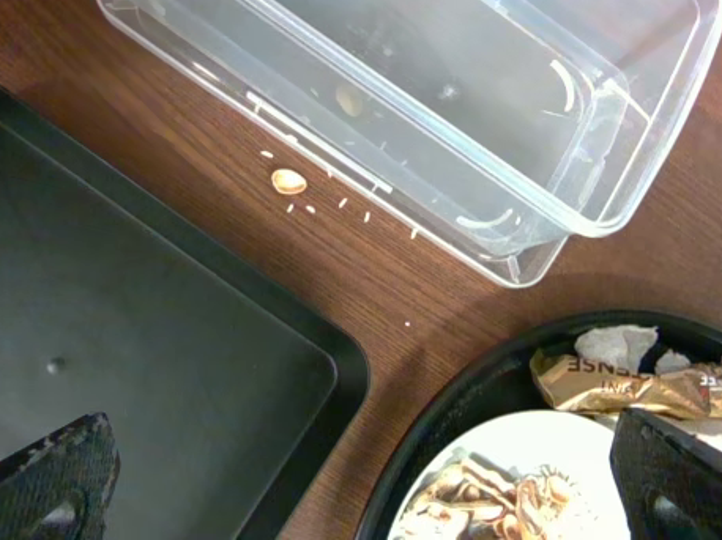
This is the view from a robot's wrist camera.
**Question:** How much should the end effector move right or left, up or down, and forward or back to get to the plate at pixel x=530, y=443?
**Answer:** right 9 centimetres; down 14 centimetres; forward 14 centimetres

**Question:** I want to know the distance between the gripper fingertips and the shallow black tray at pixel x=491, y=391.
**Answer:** 22 centimetres

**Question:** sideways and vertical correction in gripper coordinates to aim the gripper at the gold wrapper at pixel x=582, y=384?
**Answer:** right 11 centimetres; down 11 centimetres

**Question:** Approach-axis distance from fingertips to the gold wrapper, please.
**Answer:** 15 centimetres

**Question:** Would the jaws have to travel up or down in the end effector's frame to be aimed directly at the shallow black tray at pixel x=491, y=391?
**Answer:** down

